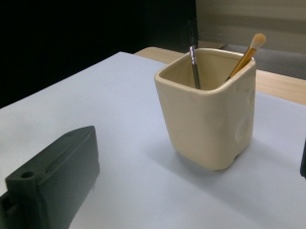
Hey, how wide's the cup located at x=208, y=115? Looks like 9.7 centimeters.
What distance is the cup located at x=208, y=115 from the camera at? Depth: 19.2 centimeters.
